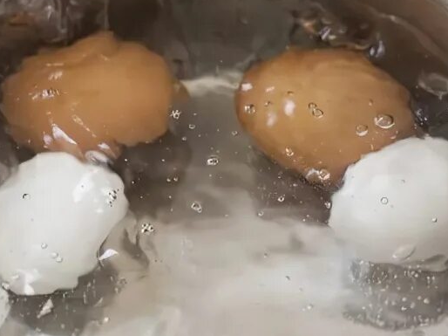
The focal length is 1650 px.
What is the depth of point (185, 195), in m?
0.51
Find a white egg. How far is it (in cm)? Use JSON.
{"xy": [416, 202], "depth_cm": 46.7}
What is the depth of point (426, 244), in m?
0.47
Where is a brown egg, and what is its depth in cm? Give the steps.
Location: (322, 110)
Endpoints: (235, 103), (413, 117)
Size in pixels = √((413 − 235)² + (117 − 103)²) = 179 px
Physical size ≈ 5.4 cm
Depth = focal length × physical size / size in pixels = 1650 × 5.4 / 179 = 49.8 cm
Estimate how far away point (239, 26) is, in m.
0.53
